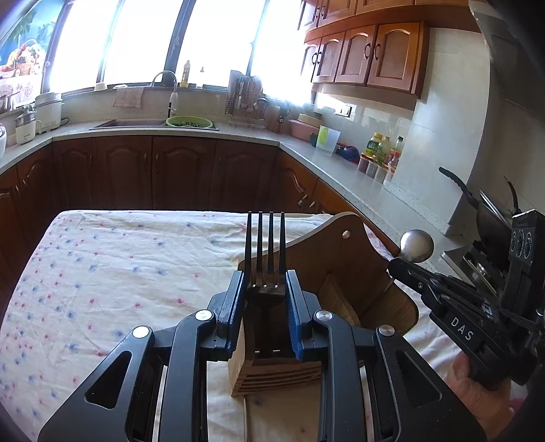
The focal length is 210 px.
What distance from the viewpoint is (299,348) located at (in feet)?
0.225

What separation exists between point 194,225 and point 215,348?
34.2 centimetres

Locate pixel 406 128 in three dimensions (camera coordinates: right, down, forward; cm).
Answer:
(79.8, -52.4, 87.5)

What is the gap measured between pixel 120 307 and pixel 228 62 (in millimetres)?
1864

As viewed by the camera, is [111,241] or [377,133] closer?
[111,241]

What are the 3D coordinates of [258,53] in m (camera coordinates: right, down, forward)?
(-0.031, -1.479, 1.386)

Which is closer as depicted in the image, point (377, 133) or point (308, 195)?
point (308, 195)

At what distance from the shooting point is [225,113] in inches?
52.20

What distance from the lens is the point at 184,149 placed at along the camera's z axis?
3.400 ft

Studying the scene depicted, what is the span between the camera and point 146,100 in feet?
3.939

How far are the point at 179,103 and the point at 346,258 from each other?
5.265ft

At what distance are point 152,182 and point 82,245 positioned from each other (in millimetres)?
909

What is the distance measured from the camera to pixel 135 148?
93.5 centimetres

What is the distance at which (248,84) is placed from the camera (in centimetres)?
122.1

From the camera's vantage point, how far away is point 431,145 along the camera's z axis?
1.897ft

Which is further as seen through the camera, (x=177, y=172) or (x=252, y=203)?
(x=252, y=203)

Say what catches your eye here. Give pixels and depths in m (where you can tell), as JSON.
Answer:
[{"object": "flowered white cloth", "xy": [119, 265], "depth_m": 0.264}, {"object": "metal fork", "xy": [266, 290], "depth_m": 0.115}, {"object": "spoon bowl", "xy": [416, 245], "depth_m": 0.152}, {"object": "wooden utensil holder", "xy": [344, 269], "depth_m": 0.158}, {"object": "stove", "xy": [480, 271]}]

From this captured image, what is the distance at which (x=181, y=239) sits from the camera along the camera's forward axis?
35.0 centimetres
